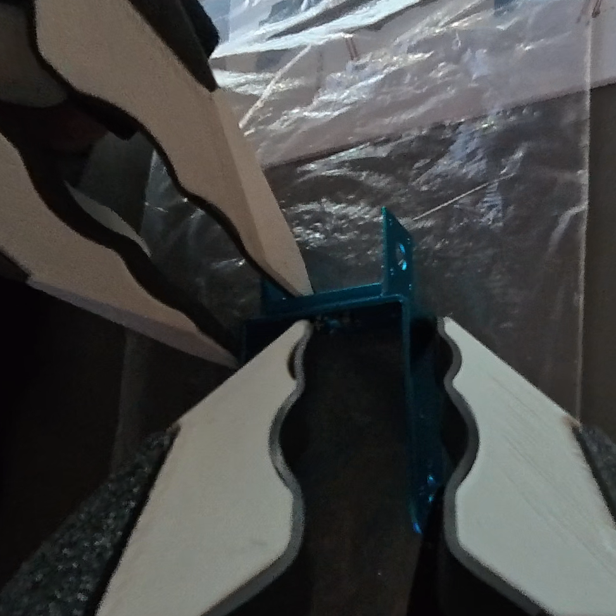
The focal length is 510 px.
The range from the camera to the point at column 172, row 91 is 14 cm.
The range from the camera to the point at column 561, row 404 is 13 cm.
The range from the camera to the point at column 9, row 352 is 26 cm.
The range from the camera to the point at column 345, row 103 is 20 cm.
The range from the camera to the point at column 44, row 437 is 25 cm.
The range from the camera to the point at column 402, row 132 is 18 cm.
